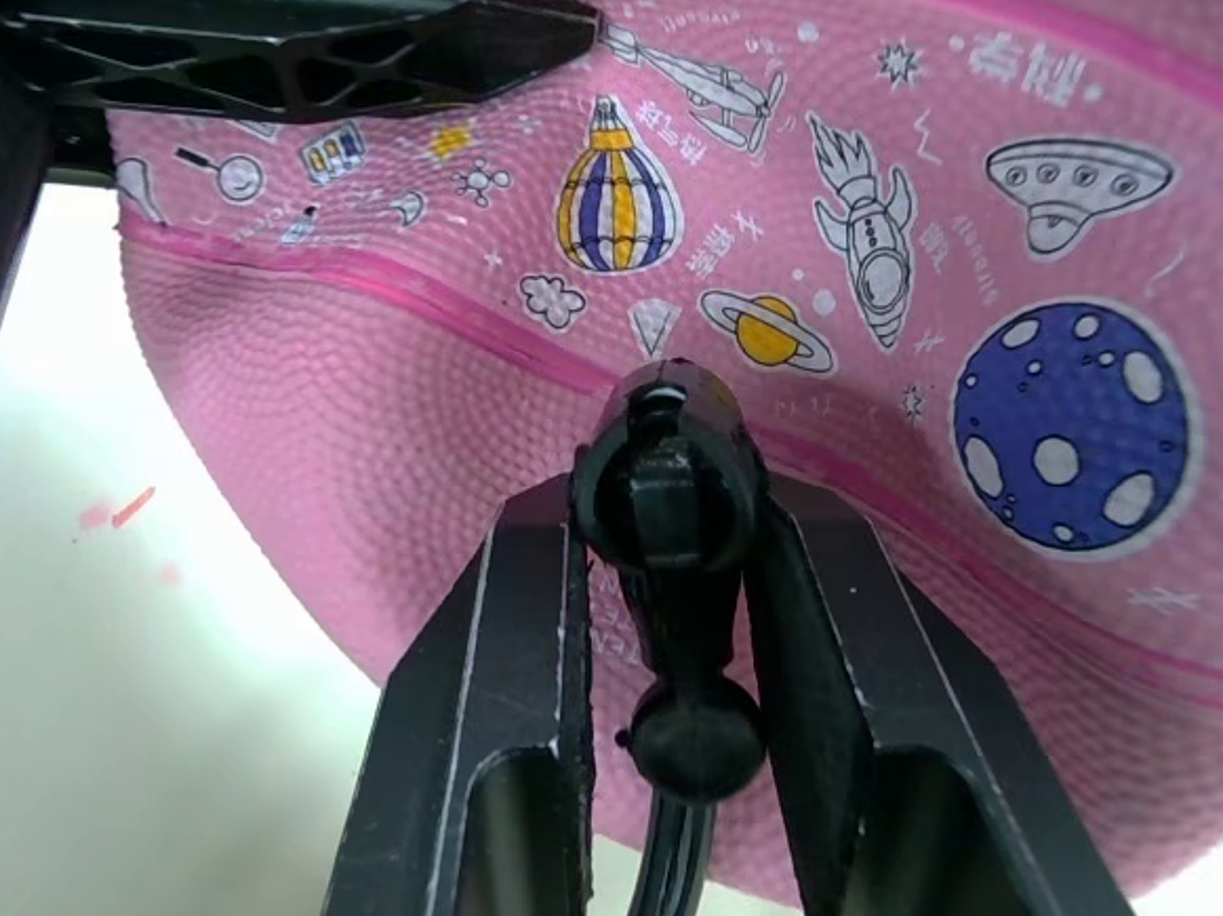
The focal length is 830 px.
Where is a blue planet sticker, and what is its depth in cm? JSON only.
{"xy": [1074, 420], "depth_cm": 8.6}
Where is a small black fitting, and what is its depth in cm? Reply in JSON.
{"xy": [668, 498], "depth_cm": 8.2}
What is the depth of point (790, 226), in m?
0.111
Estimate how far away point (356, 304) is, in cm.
12.1
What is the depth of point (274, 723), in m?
0.200
